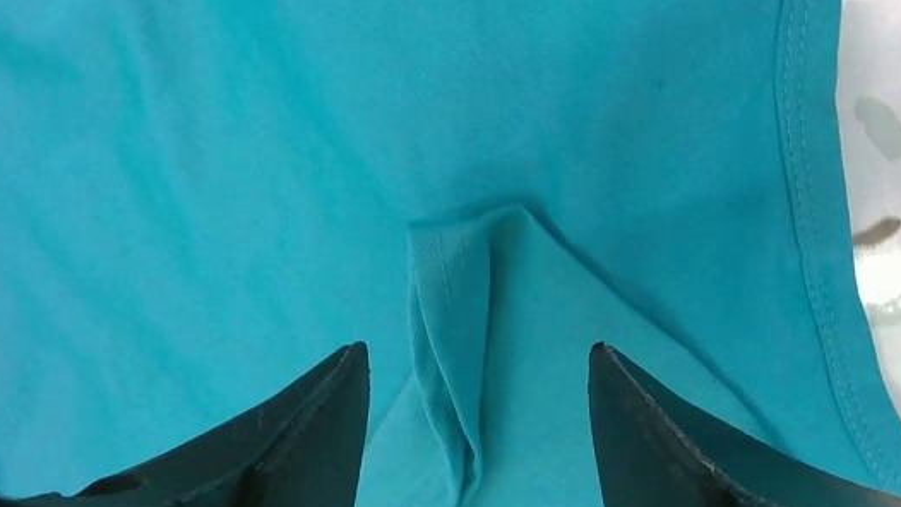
**Question:** Distance from the jaw tips to the teal cloth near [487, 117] along the approach axis?
**Answer:** 0.084 m

